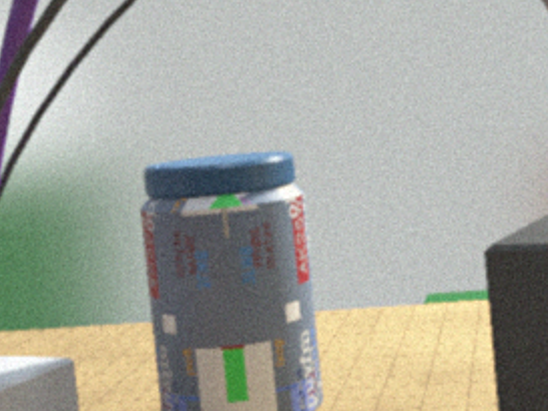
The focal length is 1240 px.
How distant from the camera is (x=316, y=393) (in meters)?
0.60

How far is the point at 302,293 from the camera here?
0.59m

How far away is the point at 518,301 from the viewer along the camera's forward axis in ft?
1.36

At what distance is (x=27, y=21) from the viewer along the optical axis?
1.693 ft
